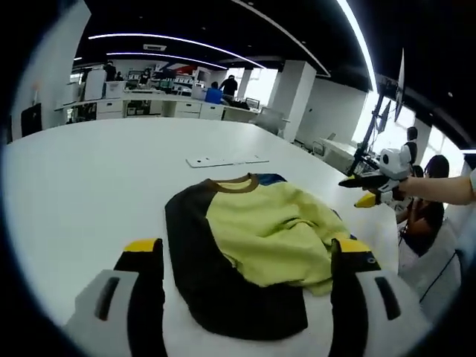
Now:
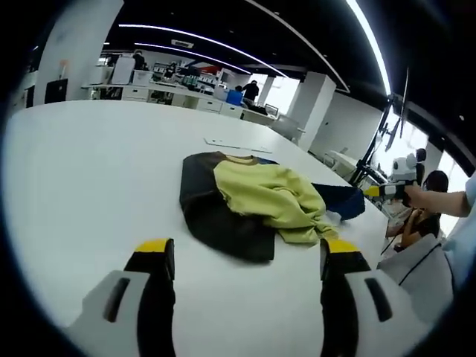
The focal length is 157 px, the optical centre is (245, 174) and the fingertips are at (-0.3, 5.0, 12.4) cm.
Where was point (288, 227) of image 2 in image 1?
[318, 281]
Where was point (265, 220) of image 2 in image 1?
[290, 283]
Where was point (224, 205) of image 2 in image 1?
[236, 275]
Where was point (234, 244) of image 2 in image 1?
[259, 327]
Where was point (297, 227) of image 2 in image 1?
[327, 278]
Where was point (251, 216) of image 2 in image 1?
[272, 285]
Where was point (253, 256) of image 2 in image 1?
[284, 332]
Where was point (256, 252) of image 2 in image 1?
[286, 325]
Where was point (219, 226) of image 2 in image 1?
[237, 311]
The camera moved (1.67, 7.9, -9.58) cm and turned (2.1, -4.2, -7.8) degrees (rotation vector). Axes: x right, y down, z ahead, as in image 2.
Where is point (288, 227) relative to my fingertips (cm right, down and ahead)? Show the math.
In image 1: (318, 281)
Lens distortion: too large to triangulate
Depth ≈ 24.6 cm
Right of the camera ≈ 7.3 cm
Down from the camera ≈ 8.9 cm
From the fingertips = (right, down, depth) − fingertips = (7.3, 8.9, 24.6) − (-0.3, 5.0, 12.4) = (7.6, 3.9, 12.2) cm
Between the fingers? no
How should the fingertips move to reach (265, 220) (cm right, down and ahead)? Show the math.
In image 1: (290, 283)
Lens distortion: too large to triangulate
Depth ≈ 24.6 cm
Right of the camera ≈ 3.2 cm
Down from the camera ≈ 7.4 cm
From the fingertips = (right, down, depth) − fingertips = (3.2, 7.4, 24.6) − (-0.3, 5.0, 12.4) = (3.5, 2.4, 12.2) cm
Between the fingers? no
